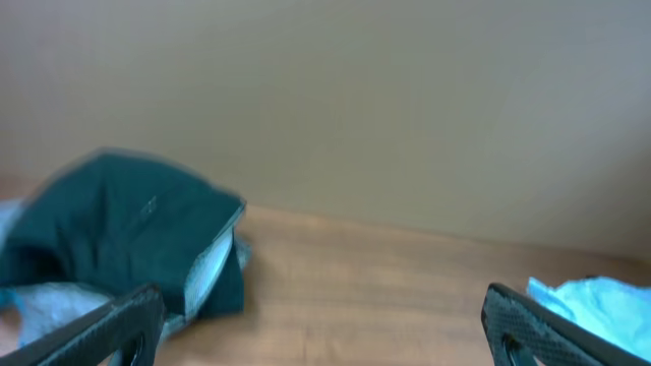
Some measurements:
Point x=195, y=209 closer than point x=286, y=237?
yep
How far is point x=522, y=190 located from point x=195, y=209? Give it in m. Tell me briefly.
In the real scene, point x=522, y=190 and point x=195, y=209 are separated by 0.651 m, point to point.
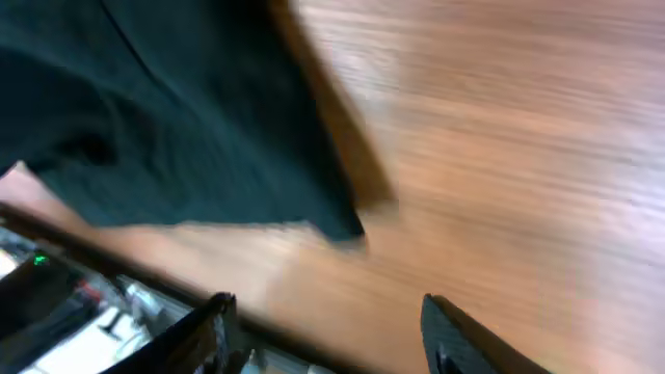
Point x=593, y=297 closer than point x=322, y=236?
yep
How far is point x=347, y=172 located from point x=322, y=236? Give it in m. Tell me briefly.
In the real scene, point x=347, y=172 and point x=322, y=236 are separated by 0.042 m, point to point.
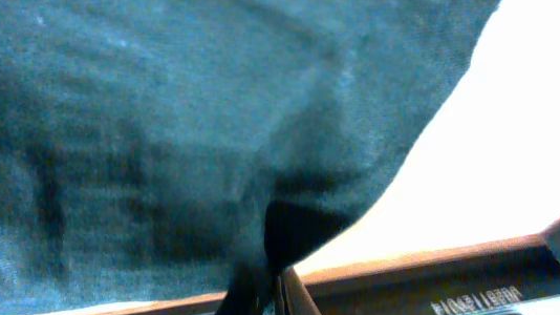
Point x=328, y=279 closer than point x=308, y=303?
nope
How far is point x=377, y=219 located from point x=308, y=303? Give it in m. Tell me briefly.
In the real scene, point x=377, y=219 and point x=308, y=303 are separated by 0.074 m, point to point.
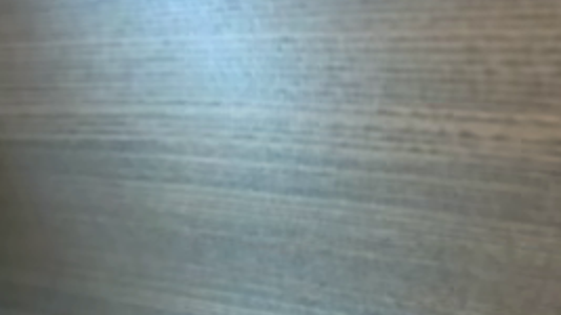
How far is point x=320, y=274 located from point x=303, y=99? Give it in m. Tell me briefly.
In the real scene, point x=320, y=274 and point x=303, y=99 are separated by 0.060 m, point to point.
